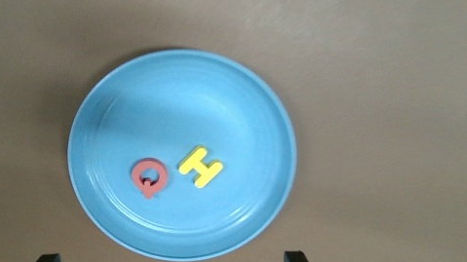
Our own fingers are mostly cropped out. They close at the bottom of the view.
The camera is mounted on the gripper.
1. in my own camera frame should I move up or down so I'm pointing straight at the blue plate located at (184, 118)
up
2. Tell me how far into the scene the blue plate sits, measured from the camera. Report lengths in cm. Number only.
34
